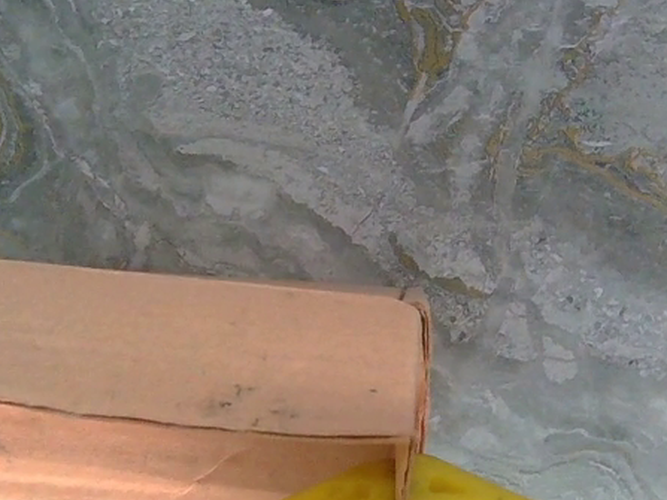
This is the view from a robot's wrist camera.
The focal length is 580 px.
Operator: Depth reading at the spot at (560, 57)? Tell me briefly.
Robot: Maybe 19.4 centimeters.
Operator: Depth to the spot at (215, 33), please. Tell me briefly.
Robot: Close to 21.0 centimeters.
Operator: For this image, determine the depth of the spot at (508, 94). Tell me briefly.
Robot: Somewhere near 19.7 centimeters.
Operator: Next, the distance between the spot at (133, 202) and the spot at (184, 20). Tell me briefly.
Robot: It's about 6.6 centimeters.
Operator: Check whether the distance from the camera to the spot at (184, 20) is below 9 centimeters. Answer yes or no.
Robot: No.
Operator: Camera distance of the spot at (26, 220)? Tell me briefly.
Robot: It's roughly 21.9 centimeters from the lens.
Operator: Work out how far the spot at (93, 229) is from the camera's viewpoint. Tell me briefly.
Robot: Close to 21.6 centimeters.
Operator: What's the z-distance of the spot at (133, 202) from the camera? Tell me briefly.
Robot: The camera is 21.4 centimeters from the spot at (133, 202).
